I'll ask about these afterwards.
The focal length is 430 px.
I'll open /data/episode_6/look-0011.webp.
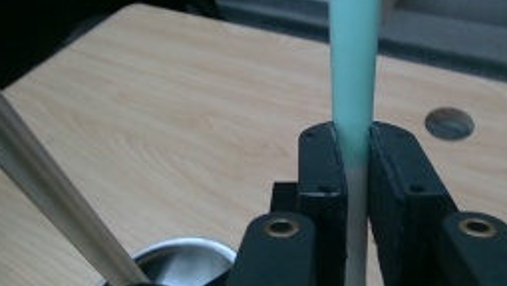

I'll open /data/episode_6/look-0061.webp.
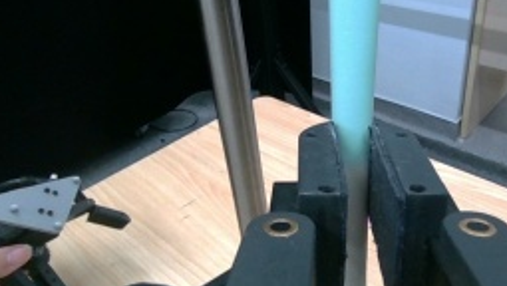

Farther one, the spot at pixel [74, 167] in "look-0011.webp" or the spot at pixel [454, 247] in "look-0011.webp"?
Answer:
The spot at pixel [74, 167] in "look-0011.webp"
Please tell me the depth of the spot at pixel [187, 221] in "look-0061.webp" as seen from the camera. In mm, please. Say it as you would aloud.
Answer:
Five hundred seventy-nine millimetres
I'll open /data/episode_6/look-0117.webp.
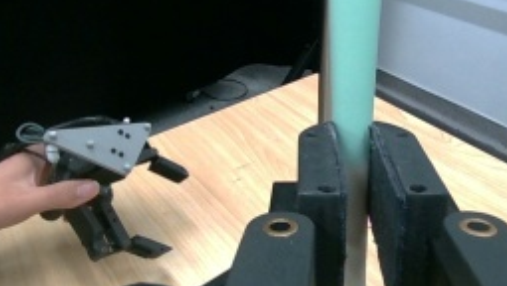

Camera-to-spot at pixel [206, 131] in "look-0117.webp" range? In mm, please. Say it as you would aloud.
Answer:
Six hundred seventy-seven millimetres
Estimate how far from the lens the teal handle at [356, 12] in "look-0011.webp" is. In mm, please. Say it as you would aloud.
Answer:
Eighty-two millimetres
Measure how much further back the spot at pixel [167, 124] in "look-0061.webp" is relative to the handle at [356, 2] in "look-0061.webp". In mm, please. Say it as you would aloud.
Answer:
One thousand nine hundred sixty-nine millimetres
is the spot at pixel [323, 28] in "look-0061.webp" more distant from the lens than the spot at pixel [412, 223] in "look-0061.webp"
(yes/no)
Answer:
Yes
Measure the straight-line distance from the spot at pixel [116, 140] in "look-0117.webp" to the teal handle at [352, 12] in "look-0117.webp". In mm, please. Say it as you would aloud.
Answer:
Three hundred forty-two millimetres
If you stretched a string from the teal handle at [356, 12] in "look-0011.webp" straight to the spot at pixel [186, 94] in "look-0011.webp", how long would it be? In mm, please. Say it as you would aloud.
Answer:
Four hundred seventy-three millimetres
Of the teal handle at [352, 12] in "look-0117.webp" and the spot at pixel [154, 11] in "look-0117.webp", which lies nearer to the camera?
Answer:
The teal handle at [352, 12] in "look-0117.webp"
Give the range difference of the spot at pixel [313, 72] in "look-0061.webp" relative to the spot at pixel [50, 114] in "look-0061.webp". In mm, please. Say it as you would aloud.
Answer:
Three hundred millimetres
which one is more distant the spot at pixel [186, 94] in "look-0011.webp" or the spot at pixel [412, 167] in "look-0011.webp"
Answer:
The spot at pixel [186, 94] in "look-0011.webp"
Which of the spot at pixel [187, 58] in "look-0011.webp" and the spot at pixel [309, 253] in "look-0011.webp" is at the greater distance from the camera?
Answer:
The spot at pixel [187, 58] in "look-0011.webp"
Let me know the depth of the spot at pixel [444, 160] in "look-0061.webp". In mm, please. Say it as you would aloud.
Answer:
One thousand five hundred forty millimetres
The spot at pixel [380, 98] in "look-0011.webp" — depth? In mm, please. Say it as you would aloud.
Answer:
Four hundred sixty-nine millimetres
